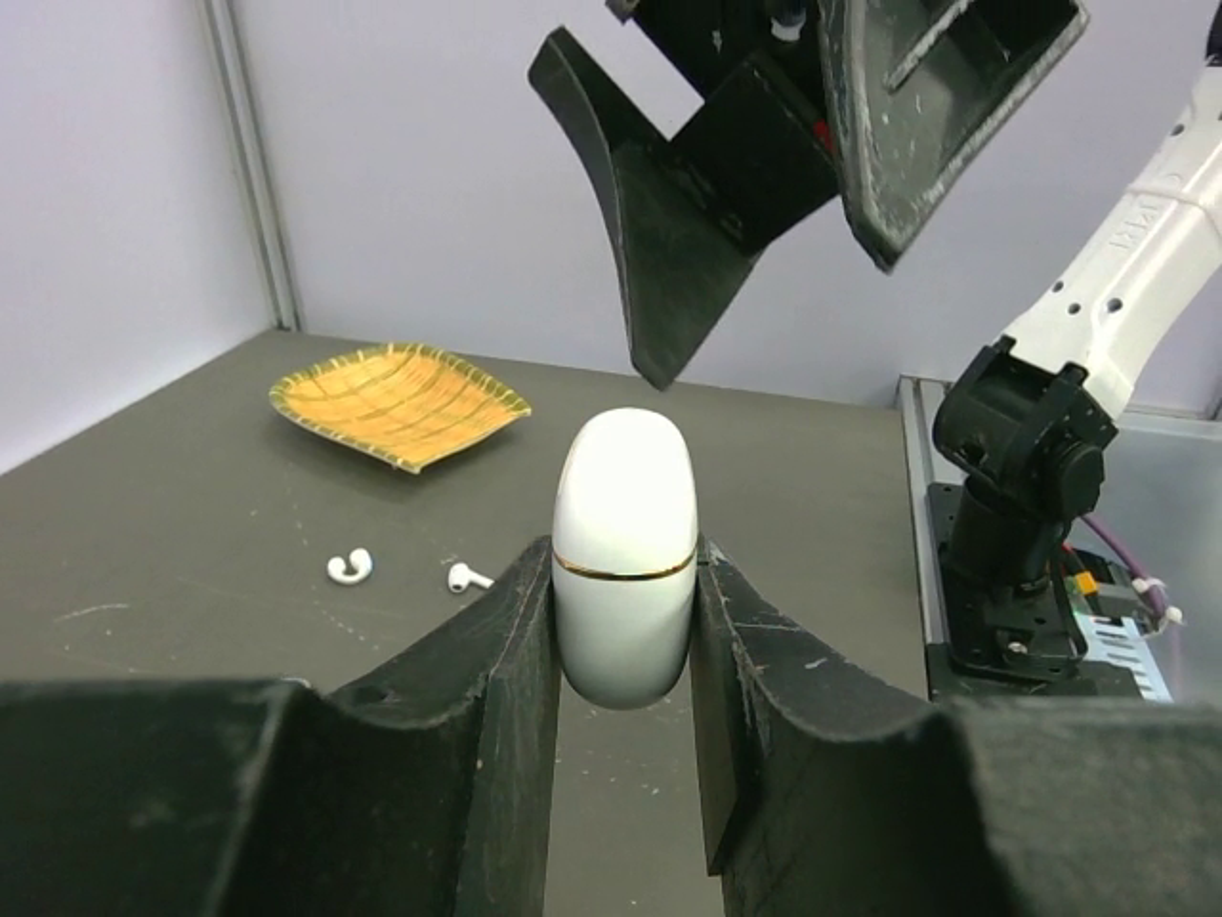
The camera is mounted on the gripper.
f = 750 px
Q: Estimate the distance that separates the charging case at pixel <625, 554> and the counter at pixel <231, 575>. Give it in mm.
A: The distance is about 469 mm.
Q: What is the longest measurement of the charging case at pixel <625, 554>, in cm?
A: Somewhere around 4.8 cm.
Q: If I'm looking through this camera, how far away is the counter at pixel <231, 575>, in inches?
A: I'd say 19.4 in.
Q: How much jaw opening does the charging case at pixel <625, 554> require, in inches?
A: Something like 0.9 in.
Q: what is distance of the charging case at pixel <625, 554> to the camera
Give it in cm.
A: It's 10.6 cm away.
